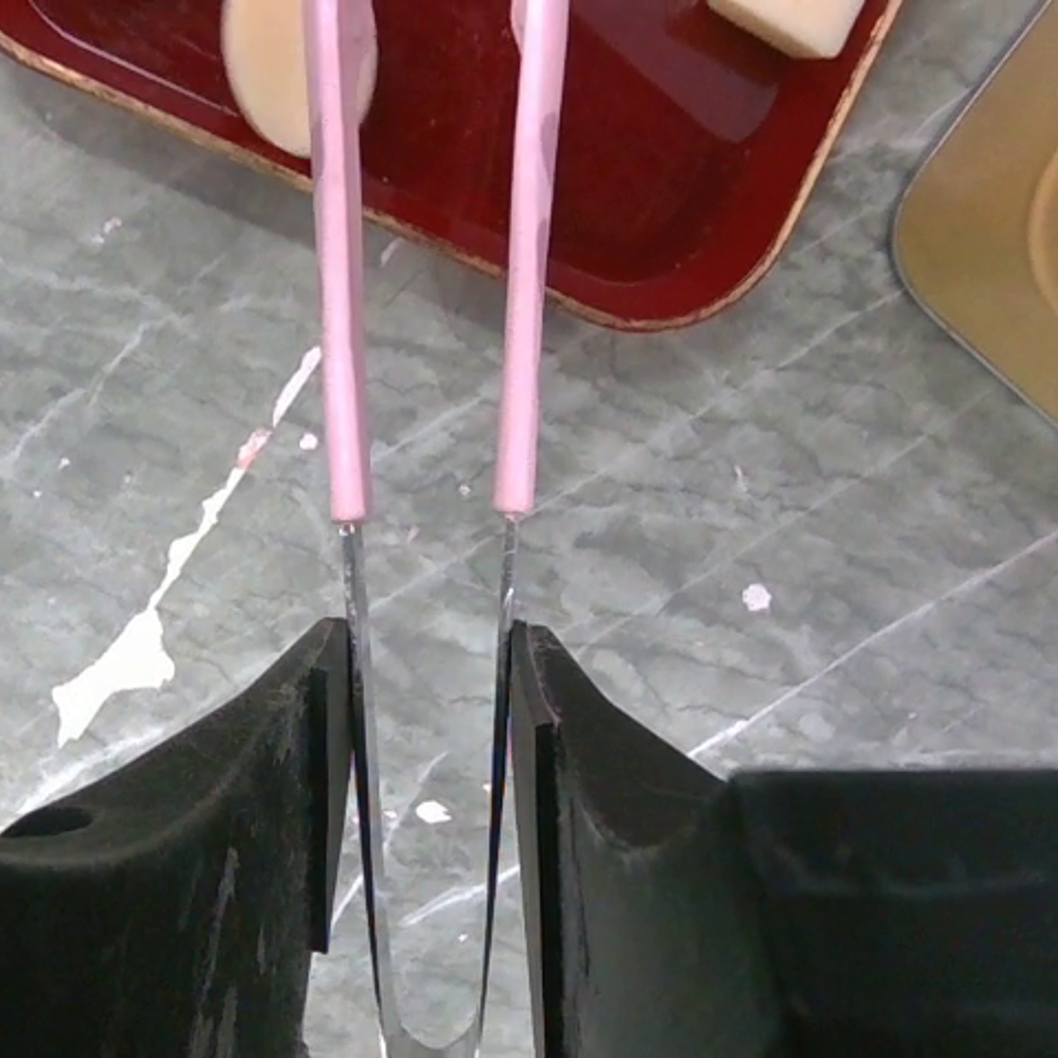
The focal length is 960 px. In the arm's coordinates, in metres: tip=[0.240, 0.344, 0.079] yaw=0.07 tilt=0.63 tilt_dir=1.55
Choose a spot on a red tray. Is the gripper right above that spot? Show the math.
Red tray: at (704, 120)
Going straight down, the gripper lands at: (427, 532)
Error right in the image ≈ 0.057 m
Error up in the image ≈ 0.087 m
Image right, in the arm's axes = (cos(yaw), sin(yaw)) = (cos(0.07), sin(0.07)) = (0.998, 0.070)
Image up, in the arm's axes = (-sin(yaw), cos(yaw)) = (-0.070, 0.998)
Move = error right · image right + error up · image up = 0.057 · (0.998, 0.070) + 0.087 · (-0.070, 0.998) = (0.051, 0.091) m
Goal = tip + move = (0.240, 0.344) + (0.051, 0.091) = (0.291, 0.435) m
Length of the move = √(0.051² + 0.091²) = 0.104 m
Lined up (within 0.02 m)? 0.104 ≥ 0.02, so no
